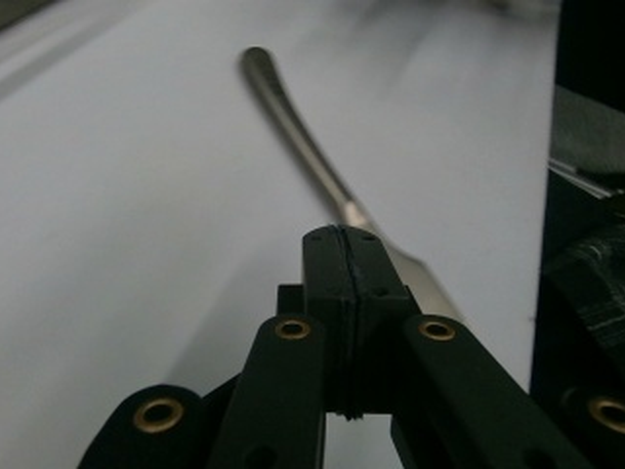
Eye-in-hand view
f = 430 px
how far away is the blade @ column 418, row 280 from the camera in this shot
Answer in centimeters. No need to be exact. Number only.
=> 16
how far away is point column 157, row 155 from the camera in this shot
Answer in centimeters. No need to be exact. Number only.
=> 17
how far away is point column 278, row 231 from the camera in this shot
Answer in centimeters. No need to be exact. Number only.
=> 16
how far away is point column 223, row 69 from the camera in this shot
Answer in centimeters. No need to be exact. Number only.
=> 21
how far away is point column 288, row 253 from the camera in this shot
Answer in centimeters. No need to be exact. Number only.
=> 16
